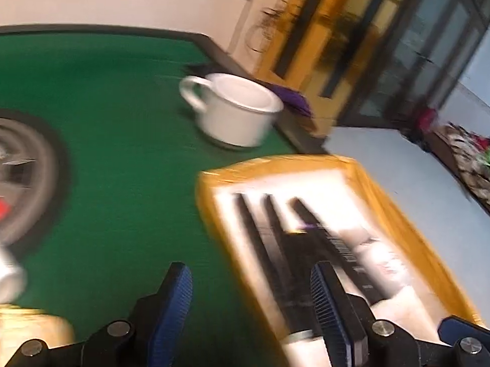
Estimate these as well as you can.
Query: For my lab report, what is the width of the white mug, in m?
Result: Roughly 0.118 metres
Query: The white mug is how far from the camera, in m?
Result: Roughly 0.316 metres
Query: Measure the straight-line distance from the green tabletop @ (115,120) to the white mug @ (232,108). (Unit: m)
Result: Roughly 0.136 metres
